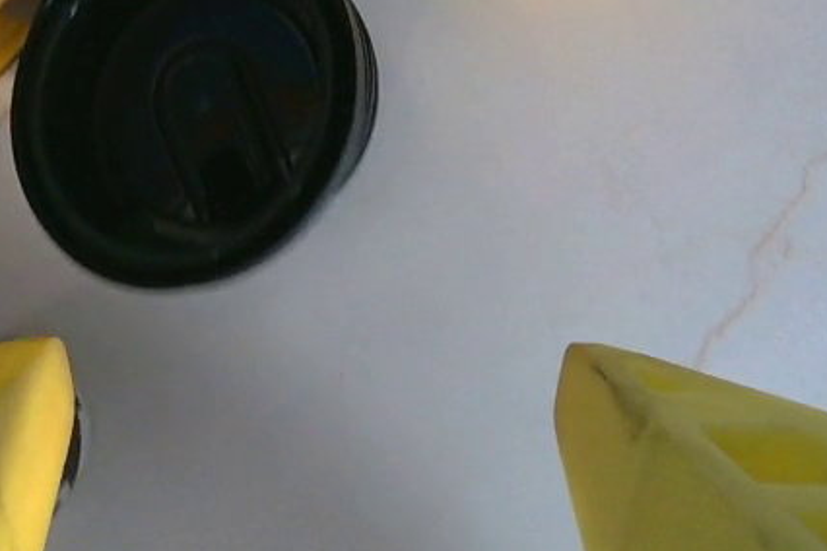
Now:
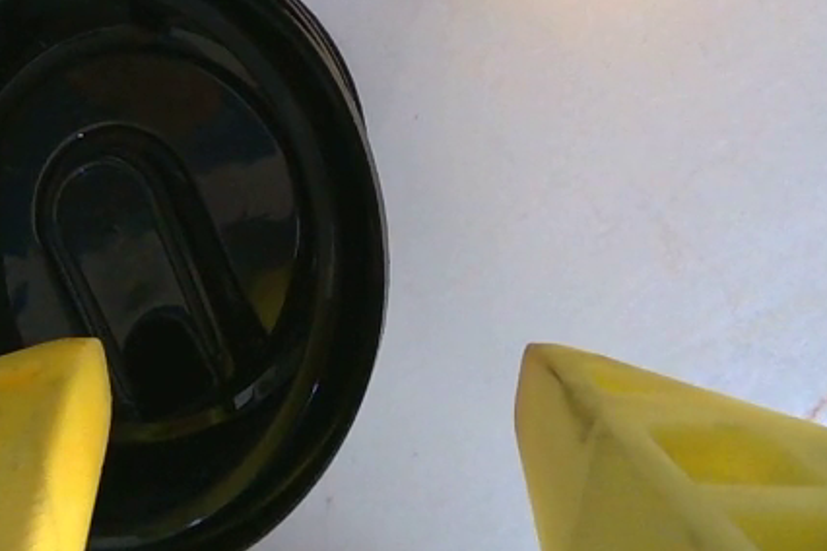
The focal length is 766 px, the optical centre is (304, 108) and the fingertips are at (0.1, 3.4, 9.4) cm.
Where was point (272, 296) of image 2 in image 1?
[298, 145]
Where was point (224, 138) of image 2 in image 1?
[278, 48]
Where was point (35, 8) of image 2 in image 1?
out of view
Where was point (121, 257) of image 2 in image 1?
[207, 114]
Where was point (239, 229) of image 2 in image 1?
[282, 103]
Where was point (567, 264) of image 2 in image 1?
[533, 197]
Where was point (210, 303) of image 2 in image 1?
[259, 143]
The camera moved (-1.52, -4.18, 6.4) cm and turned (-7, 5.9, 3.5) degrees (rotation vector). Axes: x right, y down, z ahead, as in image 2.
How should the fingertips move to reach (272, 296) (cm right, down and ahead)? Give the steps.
Same point in image 1: (298, 145)
Lens distortion: small
Corrected for the turn = (298, 145) rotated by (7, -5.9, -3.5) degrees = (218, 54)
Disparity in y = 54 − 296 = -242 px
Pixels from centre = 54 − 108 = -54 px
Depth = (focal length × move down − pixels from centre × move ahead) ÷ disparity = (766 × (-4.18) − (-54) × 6.4) ÷ (-242) = (-3201.88 − (-345.6)) ÷ (-242) = -2856.28 ÷ (-242) = 11.8 cm
Right of the camera = (x − centre x) × depth ÷ focal length = (272 − 304) × 11.8 ÷ 766 = -0.5 cm
Down from the camera = (y − centre y) × depth ÷ focal length = (296 − 108) × 11.8 ÷ 766 = 2.9 cm
From the fingertips = (right, down, depth) − fingertips = (-0.5, 2.9, 11.8) − (0.1, 3.4, 9.4) = (-0.6, -0.5, 2.4) cm
Would the fingertips close on that exact spot? no
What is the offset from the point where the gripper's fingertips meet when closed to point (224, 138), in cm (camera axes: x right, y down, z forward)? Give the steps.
Same point in image 1: (278, 48)
Lens distortion: small
Corrected for the turn = (278, 48) rotated by (7, -5.9, -3.5) degrees = (191, -44)
Disparity in y = -44 − 138 = -182 px
Pixels from centre = -44 − 108 = -152 px
Depth = (focal length × move down − pixels from centre × move ahead) ÷ disparity = (766 × (-4.18) − (-152) × 6.4) ÷ (-182) = (-3201.88 − (-972.8)) ÷ (-182) = -2229.08 ÷ (-182) = 12.2 cm
Right of the camera = (x − centre x) × depth ÷ focal length = (224 − 304) × 12.2 ÷ 766 = -1.3 cm
Down from the camera = (y − centre y) × depth ÷ focal length = (138 − 108) × 12.2 ÷ 766 = 0.5 cm
From the fingertips = (right, down, depth) − fingertips = (-1.3, 0.5, 12.2) − (0.1, 3.4, 9.4) = (-1.4, -2.9, 2.8) cm
Would the fingertips close on that exact spot? no
